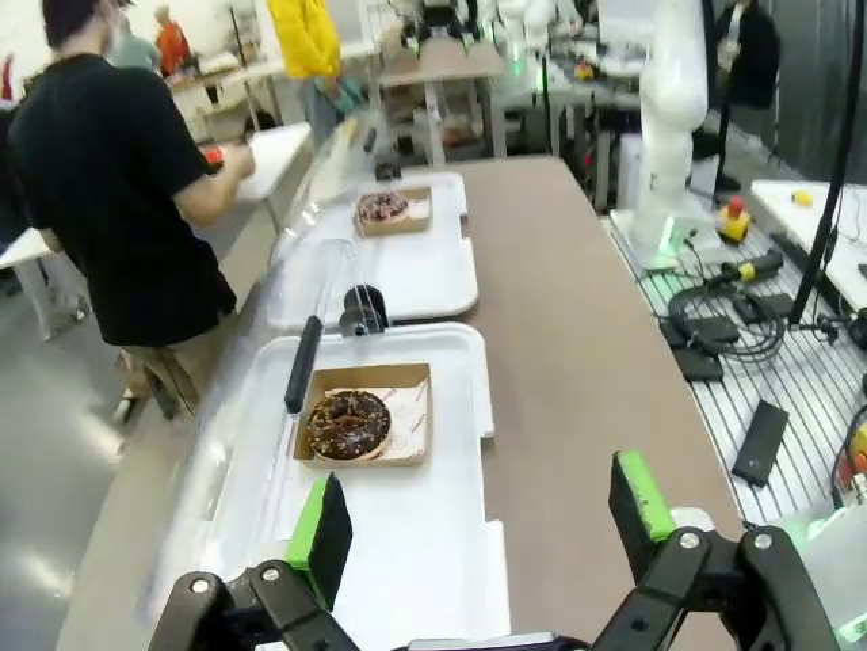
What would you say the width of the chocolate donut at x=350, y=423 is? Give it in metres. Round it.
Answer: 0.09
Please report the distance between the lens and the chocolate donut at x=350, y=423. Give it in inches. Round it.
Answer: 21
